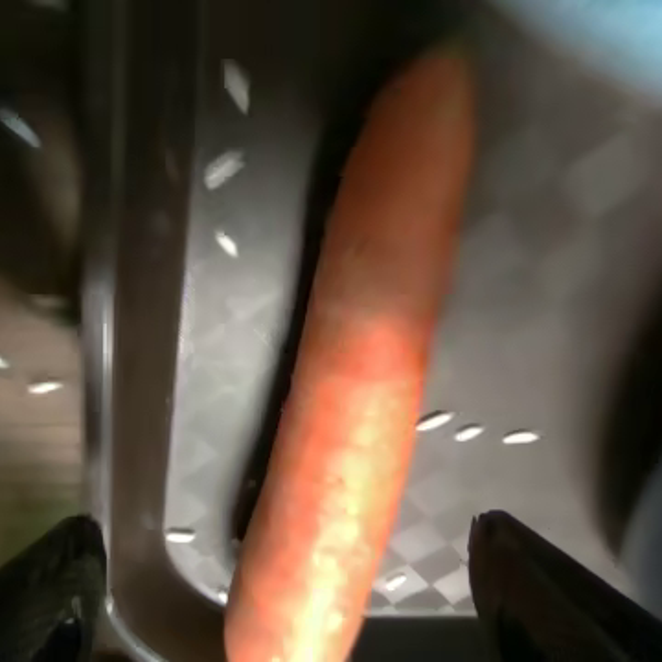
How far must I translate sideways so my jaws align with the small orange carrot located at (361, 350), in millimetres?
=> 13 mm right
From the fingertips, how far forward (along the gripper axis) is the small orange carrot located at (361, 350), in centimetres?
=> 1.6 cm
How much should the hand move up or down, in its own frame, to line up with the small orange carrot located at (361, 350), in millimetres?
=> 26 mm up
